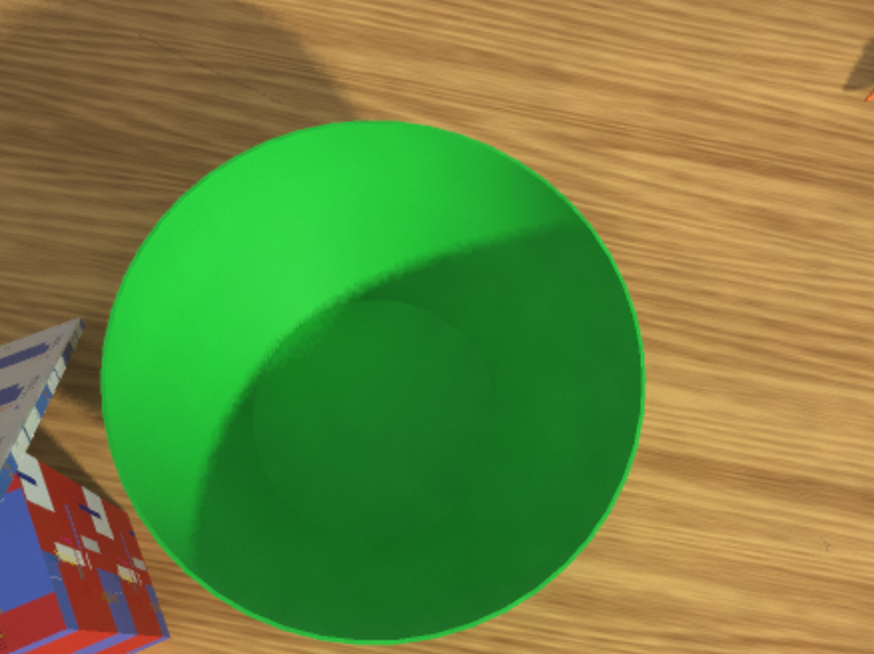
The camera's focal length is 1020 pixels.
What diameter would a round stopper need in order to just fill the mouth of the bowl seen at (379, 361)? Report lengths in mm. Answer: Around 138 mm
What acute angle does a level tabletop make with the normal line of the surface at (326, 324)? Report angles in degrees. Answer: Around 89°
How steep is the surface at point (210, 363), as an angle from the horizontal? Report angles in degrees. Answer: Around 59°
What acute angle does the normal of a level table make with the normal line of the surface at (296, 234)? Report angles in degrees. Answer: Around 61°
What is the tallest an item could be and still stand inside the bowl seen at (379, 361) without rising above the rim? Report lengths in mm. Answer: Around 62 mm
